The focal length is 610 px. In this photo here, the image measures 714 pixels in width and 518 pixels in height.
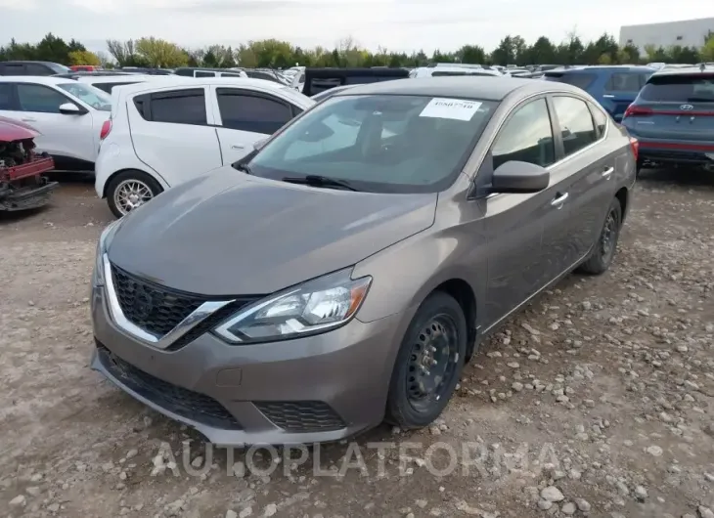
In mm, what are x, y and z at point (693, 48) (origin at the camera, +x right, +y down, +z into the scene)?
(27032, -16909, 48969)

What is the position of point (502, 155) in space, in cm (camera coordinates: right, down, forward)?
(81, -57, 340)

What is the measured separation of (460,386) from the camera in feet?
11.4

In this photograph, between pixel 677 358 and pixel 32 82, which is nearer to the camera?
pixel 677 358

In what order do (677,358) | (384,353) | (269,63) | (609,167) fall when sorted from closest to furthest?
(384,353) < (677,358) < (609,167) < (269,63)

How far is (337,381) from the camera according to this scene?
2480mm

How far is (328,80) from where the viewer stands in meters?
9.40

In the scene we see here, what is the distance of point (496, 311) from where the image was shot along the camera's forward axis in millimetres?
3430

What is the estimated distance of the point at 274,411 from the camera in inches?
99.8

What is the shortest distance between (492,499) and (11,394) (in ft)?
8.58

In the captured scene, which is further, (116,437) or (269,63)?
(269,63)

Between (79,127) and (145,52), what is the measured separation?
152 feet

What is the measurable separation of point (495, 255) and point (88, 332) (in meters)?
2.73

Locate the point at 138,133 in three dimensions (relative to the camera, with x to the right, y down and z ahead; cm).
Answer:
(-238, -137, 664)

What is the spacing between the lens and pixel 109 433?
303 centimetres

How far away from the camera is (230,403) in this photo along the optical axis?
250cm

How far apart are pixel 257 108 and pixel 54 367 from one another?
4.02m

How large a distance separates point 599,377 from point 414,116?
1.88 metres

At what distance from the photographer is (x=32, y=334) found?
4098 mm

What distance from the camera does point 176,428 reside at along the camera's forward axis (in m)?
3.06

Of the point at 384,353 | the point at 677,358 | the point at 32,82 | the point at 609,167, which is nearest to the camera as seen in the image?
the point at 384,353

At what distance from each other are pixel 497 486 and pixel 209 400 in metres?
1.31
